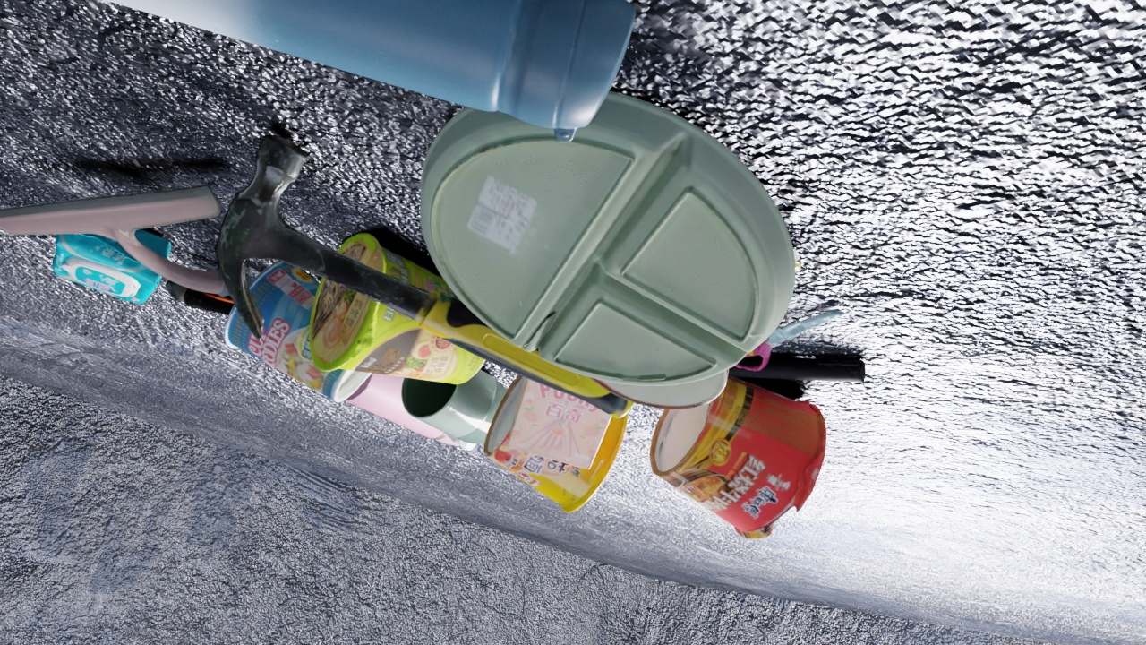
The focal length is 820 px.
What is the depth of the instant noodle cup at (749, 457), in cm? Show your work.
Edge pixels: (664, 410), (801, 506)
Actual size across the line of sight ≈ 15.2 cm
Size in pixels = √((801 - 664)² + (506 - 410)²) = 167 px
Distance = focal length × actual size / size in pixels = 820 × 15.2 / 167 = 74.6 cm
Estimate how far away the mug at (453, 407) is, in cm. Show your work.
Edge pixels: (401, 391), (505, 391)
Actual size across the line of sight ≈ 11.9 cm
Size in pixels = 505 - 401 = 104 px
Distance = focal length × actual size / size in pixels = 820 × 11.9 / 104 = 93.8 cm
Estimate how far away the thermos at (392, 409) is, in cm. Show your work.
Edge pixels: (356, 392), (476, 445)
Actual size across the line of sight ≈ 16.6 cm
Size in pixels = √((476 - 356)² + (445 - 392)²) = 131 px
Distance = focal length × actual size / size in pixels = 820 × 16.6 / 131 = 103.9 cm
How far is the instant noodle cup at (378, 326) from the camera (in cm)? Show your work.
Edge pixels: (311, 358), (483, 360)
Actual size across the line of sight ≈ 14.1 cm
Size in pixels = √((483 - 311)² + (360 - 358)²) = 172 px
Distance = focal length × actual size / size in pixels = 820 × 14.1 / 172 = 67.2 cm
